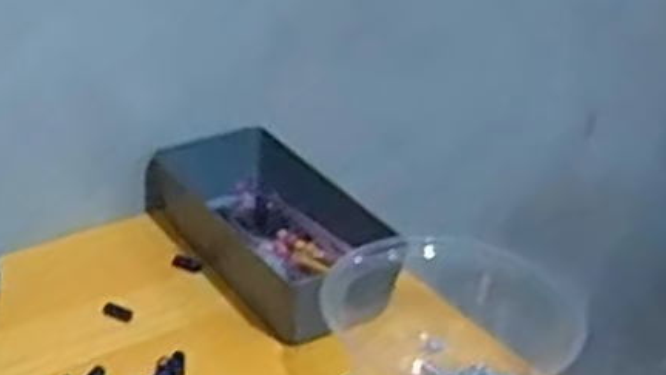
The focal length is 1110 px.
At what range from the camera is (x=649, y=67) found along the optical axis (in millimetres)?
1106

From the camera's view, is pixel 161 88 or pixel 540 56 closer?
pixel 161 88

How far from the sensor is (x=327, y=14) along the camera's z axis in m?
0.869

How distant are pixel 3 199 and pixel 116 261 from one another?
0.278 ft

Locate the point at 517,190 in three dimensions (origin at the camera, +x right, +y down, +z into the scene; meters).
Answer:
(0.176, 0.002, 1.101)

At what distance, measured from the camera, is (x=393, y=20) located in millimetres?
929

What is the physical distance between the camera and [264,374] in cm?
64.5

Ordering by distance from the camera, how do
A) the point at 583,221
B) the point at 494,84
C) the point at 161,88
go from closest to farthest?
the point at 161,88 → the point at 494,84 → the point at 583,221

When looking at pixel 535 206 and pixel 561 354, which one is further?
pixel 535 206

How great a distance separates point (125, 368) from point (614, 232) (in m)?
0.674

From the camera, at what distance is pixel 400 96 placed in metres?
0.971

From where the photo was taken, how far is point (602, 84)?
108.2cm

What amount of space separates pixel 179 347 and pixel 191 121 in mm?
194

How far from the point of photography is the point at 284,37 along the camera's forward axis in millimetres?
843

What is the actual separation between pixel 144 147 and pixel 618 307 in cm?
66.2

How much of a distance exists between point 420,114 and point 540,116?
13.6 cm

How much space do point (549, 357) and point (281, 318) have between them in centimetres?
15.5

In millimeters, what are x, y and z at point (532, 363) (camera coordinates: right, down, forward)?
(114, 101, 664)

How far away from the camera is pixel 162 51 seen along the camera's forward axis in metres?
0.762

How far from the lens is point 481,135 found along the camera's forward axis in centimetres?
105.5

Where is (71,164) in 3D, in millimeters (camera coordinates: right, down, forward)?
(-177, -15, 737)

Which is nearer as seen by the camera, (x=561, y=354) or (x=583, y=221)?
(x=561, y=354)

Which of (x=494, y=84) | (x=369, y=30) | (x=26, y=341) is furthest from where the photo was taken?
(x=494, y=84)
